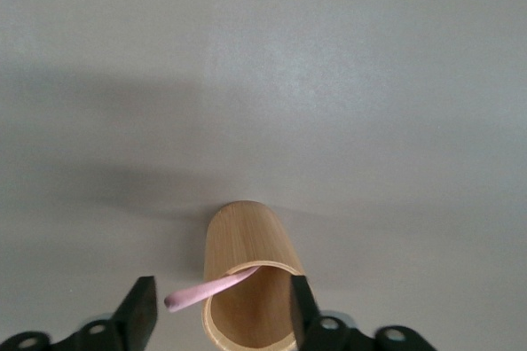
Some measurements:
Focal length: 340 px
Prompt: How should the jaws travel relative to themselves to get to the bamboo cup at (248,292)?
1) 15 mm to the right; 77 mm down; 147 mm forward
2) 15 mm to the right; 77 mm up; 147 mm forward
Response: 1

